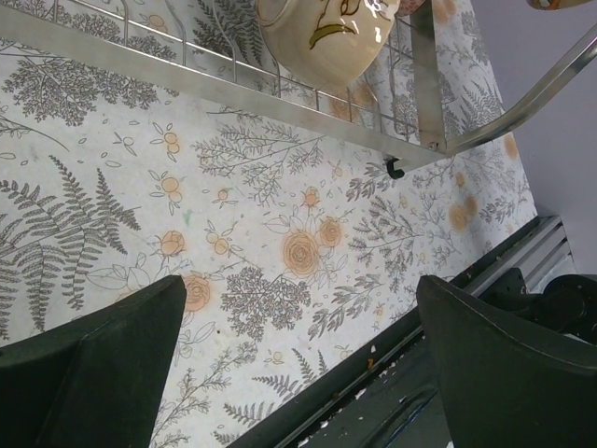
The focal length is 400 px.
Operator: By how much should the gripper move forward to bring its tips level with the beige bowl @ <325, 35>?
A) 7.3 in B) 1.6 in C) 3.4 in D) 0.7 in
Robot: A
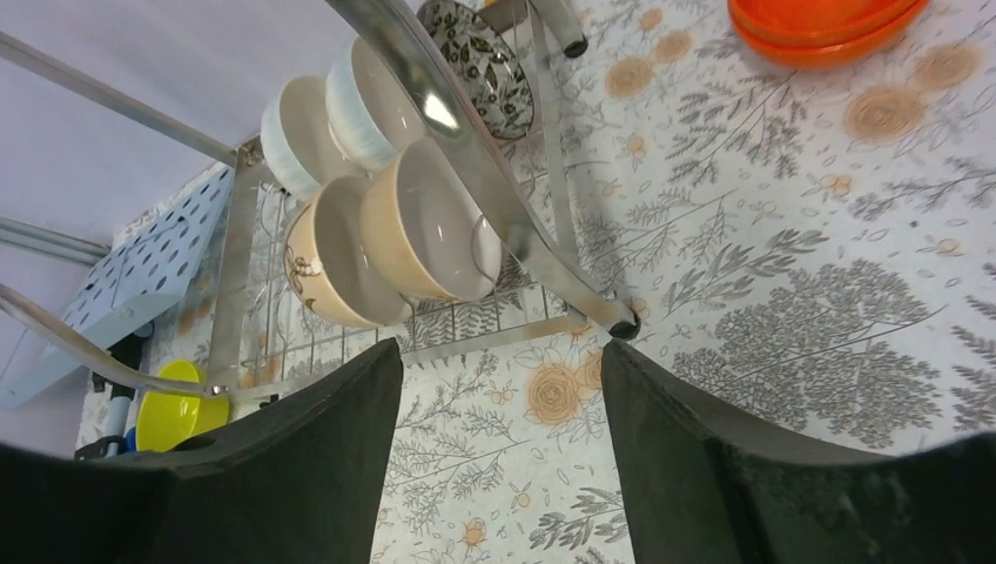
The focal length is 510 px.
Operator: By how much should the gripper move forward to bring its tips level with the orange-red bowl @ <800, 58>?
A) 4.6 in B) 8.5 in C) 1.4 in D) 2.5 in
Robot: B
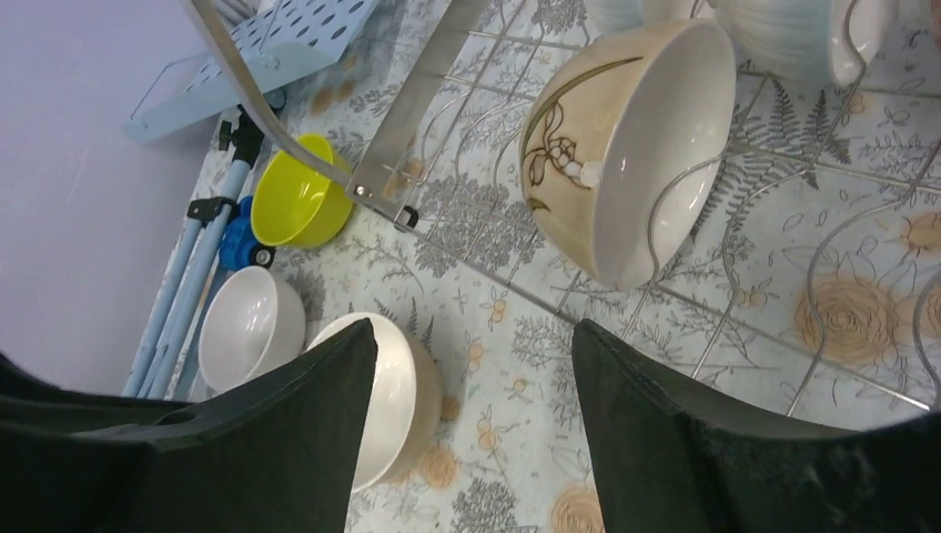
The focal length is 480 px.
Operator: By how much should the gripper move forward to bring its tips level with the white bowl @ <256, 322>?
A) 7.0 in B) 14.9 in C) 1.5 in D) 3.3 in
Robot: A
